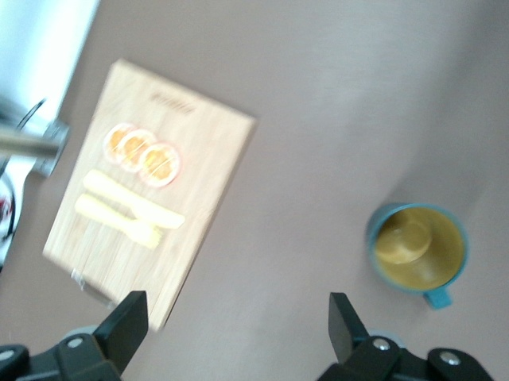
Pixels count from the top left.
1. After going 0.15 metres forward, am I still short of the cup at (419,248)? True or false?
true
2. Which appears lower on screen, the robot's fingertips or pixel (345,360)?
Pixel (345,360) is lower in the shot.
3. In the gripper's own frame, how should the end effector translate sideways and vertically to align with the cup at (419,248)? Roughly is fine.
Move 0.21 metres right and 0.02 metres down.
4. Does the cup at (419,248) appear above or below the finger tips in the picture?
In the picture, the cup at (419,248) is above the finger tips.
